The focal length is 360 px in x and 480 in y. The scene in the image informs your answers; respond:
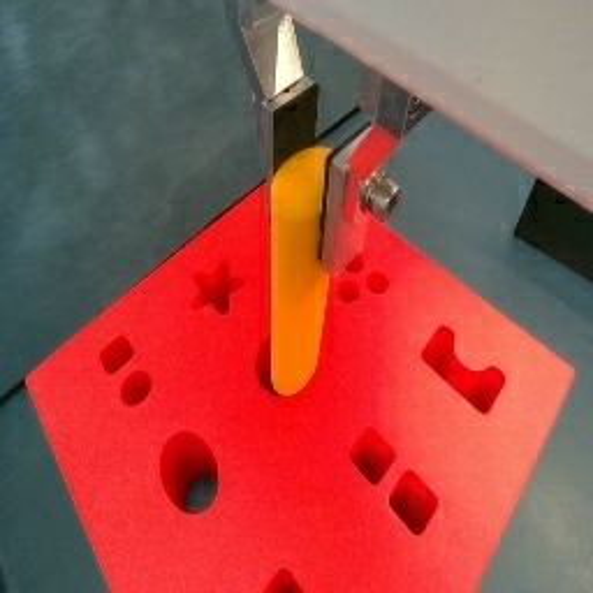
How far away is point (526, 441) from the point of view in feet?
0.602

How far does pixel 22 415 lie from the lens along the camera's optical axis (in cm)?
26.0

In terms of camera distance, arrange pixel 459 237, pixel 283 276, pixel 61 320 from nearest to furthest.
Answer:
pixel 283 276, pixel 61 320, pixel 459 237

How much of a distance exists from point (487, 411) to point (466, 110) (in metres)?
0.183

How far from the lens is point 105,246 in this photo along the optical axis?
30.0 centimetres

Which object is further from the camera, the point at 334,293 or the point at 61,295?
the point at 61,295

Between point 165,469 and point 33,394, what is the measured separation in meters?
0.091

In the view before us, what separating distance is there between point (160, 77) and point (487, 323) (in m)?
0.303

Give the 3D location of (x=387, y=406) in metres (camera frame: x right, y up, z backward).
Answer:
(0.053, -0.044, -0.196)

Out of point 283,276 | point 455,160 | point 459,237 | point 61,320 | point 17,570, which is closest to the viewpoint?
point 283,276

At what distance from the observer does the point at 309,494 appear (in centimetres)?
17.6

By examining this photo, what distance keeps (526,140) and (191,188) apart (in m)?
0.312

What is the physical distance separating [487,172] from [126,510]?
38.9cm

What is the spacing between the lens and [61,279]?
284mm

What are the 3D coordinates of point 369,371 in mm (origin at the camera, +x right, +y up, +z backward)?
(46, -31, -208)

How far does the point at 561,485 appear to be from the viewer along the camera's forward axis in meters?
0.219

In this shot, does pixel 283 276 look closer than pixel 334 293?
Yes

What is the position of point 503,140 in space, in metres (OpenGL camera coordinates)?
(0.036, 0.020, -0.061)

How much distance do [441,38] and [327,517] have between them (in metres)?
0.156

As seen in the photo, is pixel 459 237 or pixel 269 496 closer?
pixel 269 496

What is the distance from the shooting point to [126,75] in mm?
308

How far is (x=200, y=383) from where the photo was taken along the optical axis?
210 mm

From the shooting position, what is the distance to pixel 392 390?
201mm
